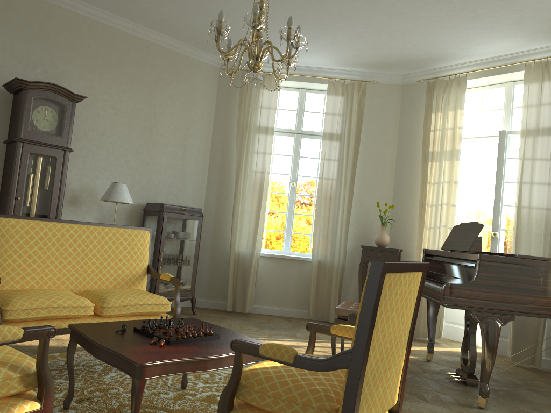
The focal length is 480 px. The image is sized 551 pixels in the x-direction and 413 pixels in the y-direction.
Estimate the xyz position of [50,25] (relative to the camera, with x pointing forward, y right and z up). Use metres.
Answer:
(5.41, -2.55, 2.05)

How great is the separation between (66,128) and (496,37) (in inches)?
190

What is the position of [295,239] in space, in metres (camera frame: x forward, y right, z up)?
(7.16, 0.29, -0.50)

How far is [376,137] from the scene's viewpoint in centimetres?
690

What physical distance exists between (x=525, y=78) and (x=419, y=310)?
120 inches

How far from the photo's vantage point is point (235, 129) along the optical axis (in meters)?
6.96

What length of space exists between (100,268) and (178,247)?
2118mm

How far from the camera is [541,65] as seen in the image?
17.8 ft

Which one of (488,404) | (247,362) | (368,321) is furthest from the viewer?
(488,404)

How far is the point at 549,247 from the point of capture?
5.14 meters

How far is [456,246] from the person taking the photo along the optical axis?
14.3 ft

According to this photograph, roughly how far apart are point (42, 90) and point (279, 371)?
166 inches

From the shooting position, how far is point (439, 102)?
6284mm

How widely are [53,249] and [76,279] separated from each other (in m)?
0.30

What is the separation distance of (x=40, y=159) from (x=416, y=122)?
480cm

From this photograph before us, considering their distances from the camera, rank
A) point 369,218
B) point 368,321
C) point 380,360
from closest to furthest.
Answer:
1. point 368,321
2. point 380,360
3. point 369,218

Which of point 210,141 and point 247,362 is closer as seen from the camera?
point 247,362

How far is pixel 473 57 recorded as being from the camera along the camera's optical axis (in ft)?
19.6

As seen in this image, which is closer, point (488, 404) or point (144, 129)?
point (488, 404)

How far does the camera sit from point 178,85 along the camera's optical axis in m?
6.57

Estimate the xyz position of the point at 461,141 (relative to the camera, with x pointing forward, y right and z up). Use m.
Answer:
(6.00, 2.34, 0.82)

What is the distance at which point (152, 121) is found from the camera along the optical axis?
6306 mm

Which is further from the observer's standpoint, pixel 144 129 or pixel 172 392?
pixel 144 129
